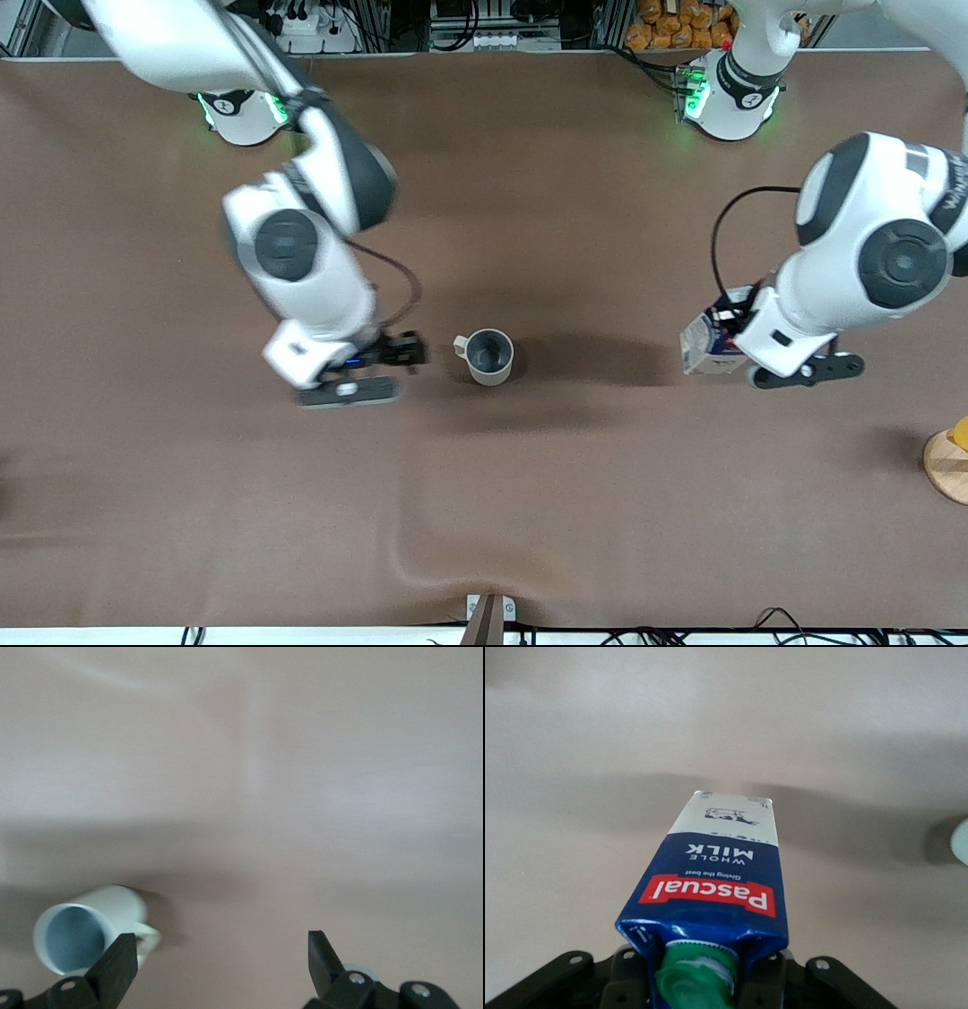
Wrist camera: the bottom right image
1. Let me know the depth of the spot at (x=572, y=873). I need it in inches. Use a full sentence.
The z-distance from the camera to the spot at (x=572, y=873) is 19.4 in.
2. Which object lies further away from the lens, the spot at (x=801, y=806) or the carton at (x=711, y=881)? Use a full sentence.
Looking at the spot at (x=801, y=806) and the carton at (x=711, y=881), the one further back is the spot at (x=801, y=806).
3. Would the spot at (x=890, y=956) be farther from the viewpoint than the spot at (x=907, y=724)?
yep
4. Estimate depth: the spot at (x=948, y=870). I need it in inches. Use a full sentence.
From the look of it, the spot at (x=948, y=870) is 16.7 in from the camera.
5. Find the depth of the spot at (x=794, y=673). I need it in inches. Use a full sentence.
The spot at (x=794, y=673) appears at a camera distance of 14.0 in.
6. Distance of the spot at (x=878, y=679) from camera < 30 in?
yep
